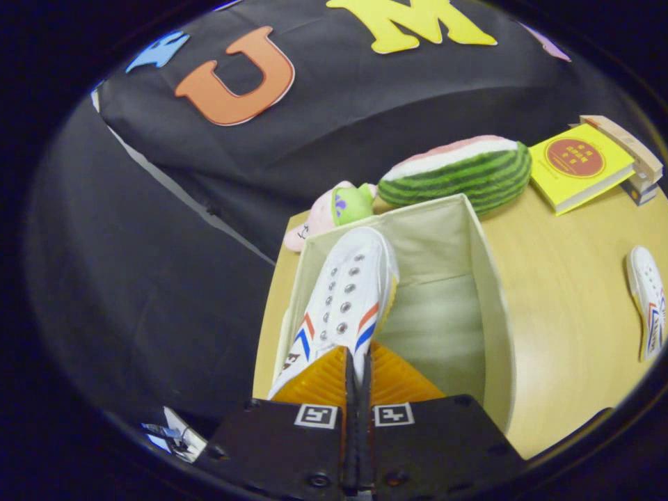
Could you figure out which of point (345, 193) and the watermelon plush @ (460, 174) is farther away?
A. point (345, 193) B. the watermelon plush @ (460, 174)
A. point (345, 193)

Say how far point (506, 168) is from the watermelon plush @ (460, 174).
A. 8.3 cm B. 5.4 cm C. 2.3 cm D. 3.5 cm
A. 8.3 cm

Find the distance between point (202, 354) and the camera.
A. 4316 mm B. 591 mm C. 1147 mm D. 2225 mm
B. 591 mm

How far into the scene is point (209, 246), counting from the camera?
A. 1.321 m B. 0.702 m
B. 0.702 m

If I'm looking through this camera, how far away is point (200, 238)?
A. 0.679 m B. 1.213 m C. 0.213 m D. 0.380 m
A. 0.679 m

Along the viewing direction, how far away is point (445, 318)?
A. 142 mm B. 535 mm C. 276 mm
C. 276 mm

